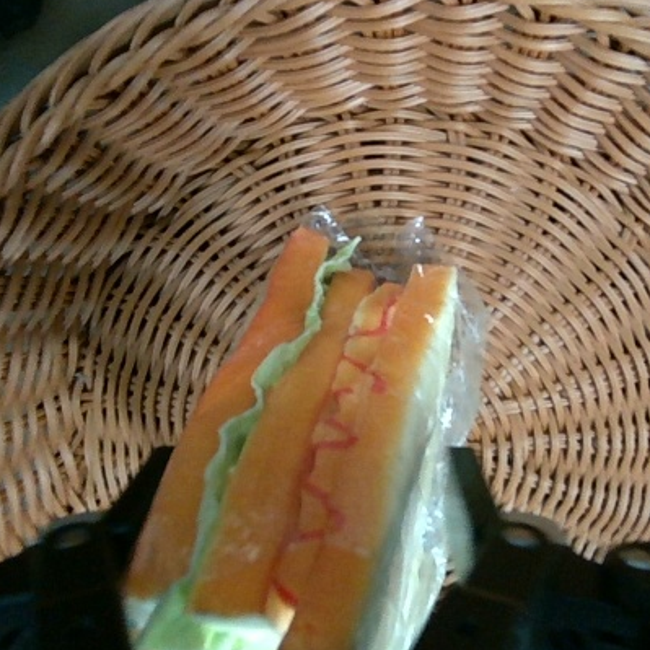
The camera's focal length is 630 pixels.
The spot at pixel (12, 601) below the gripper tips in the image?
Yes.
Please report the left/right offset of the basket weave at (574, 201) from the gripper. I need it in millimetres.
79 millimetres right or so.
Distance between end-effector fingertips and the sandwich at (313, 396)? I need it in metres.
Distance is 0.043 metres.
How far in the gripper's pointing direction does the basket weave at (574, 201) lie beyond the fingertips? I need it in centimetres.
5.1 centimetres along the approach axis.
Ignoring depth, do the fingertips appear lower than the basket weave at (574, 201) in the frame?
Yes.
